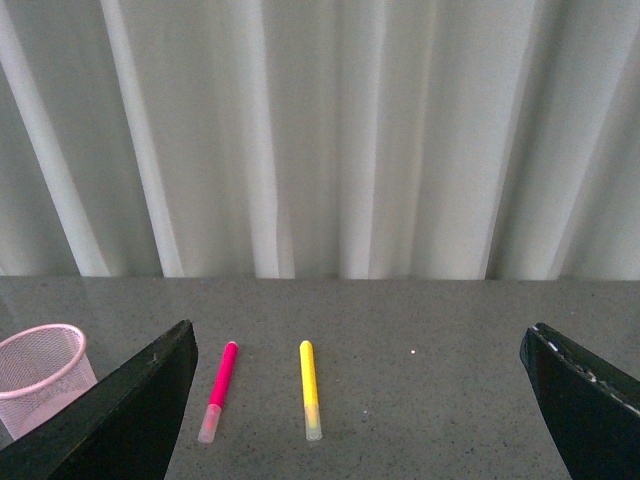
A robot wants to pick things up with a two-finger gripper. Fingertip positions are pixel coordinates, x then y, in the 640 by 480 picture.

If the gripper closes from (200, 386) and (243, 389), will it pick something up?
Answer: Yes

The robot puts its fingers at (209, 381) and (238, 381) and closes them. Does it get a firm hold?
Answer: Yes

